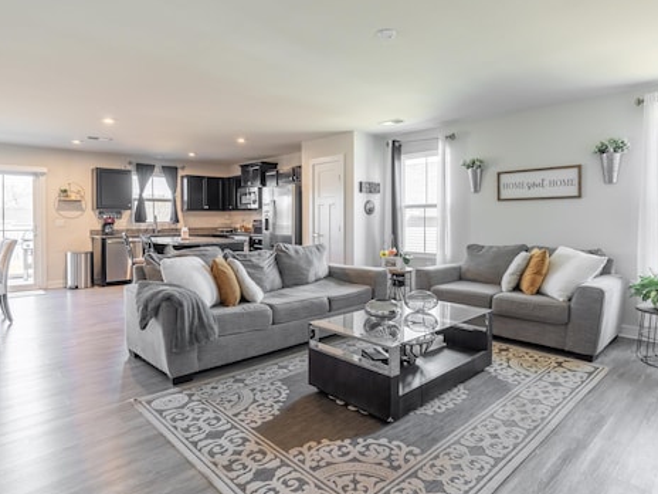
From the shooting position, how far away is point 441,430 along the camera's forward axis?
91.6 inches

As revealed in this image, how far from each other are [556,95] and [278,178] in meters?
4.89

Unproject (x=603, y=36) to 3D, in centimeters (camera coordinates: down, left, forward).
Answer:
(-151, -196, 288)

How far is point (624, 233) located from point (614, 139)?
3.19ft

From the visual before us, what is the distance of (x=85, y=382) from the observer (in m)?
3.05

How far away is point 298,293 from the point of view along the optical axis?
4.09 meters

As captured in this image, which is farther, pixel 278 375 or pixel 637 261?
pixel 637 261

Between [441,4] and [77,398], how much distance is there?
11.3 feet

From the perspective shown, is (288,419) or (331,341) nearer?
(288,419)

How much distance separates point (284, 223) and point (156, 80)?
393 centimetres

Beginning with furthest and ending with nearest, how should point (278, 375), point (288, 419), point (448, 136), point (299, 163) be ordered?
point (299, 163), point (448, 136), point (278, 375), point (288, 419)

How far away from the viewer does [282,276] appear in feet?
14.4

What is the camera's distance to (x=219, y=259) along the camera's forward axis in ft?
12.0

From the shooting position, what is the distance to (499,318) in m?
3.99

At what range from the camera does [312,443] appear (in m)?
2.21

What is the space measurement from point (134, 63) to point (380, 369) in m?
3.08

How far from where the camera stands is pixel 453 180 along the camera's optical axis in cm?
562

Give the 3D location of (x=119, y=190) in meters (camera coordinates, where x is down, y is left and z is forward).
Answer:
(-1.08, 4.01, 7.92)

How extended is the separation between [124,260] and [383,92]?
5970mm

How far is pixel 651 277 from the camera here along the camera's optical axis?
3.43 m

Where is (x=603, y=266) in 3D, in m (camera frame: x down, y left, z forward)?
(0.18, -2.63, 3.90)

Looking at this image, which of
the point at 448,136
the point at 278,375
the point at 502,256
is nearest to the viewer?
the point at 278,375

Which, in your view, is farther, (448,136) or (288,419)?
(448,136)
